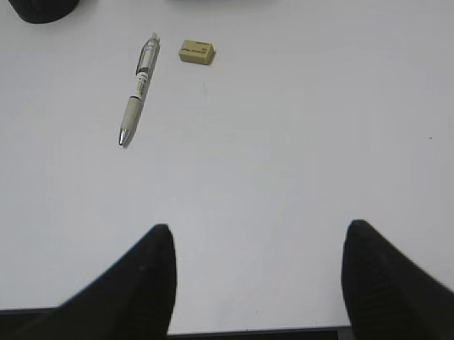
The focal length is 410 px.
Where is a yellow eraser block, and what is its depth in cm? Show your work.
Position in the image: (194, 52)
Edge pixels: (180, 50), (214, 54)
Apparent size = sqrt((214 - 180)^2 + (54 - 50)^2) = 34 px
True size: about 3.5 cm
Distance = focal length * true size / apparent size = 410 * 3.5 / 34 = 42.2 cm
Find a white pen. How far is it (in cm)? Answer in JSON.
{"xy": [150, 48], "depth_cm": 44.6}
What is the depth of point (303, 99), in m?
0.406
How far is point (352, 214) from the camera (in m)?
0.342
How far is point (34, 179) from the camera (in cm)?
38.0
